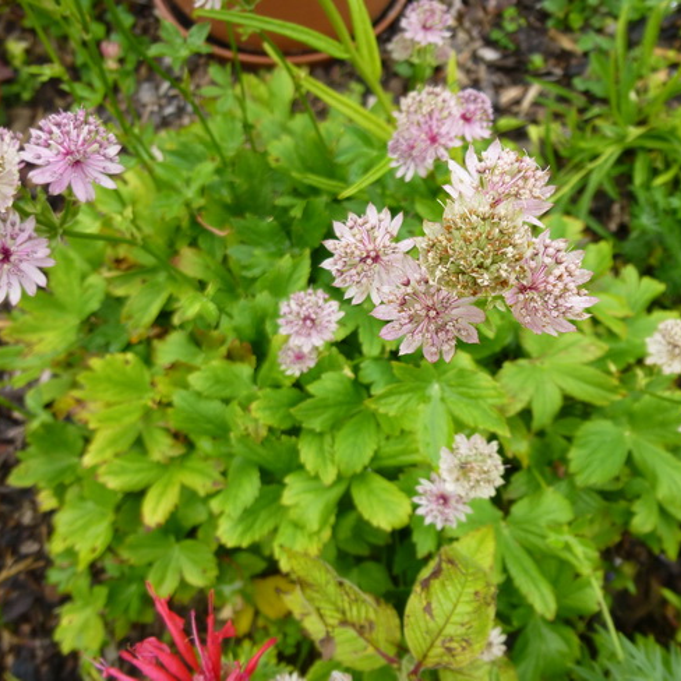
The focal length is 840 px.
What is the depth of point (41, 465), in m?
0.374
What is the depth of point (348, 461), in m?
0.317
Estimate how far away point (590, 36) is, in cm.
50.4
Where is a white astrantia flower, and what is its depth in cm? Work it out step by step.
Position in the image: (503, 180)
Edge pixels: (448, 163), (551, 194)
Apparent size = √((551 − 448)² + (194 − 163)²) = 108 px
Actual size ≈ 2.9 cm
Depth = focal length × actual size ÷ apparent size = 840 × 2.9 ÷ 108 = 22.6 cm
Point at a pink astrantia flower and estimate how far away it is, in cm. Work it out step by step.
Position in the image: (427, 317)
Edge pixels: (385, 300), (479, 339)
Apparent size = √((479 − 385)² + (339 − 300)²) = 102 px
Actual size ≈ 2.7 cm
Depth = focal length × actual size ÷ apparent size = 840 × 2.7 ÷ 102 = 22.2 cm
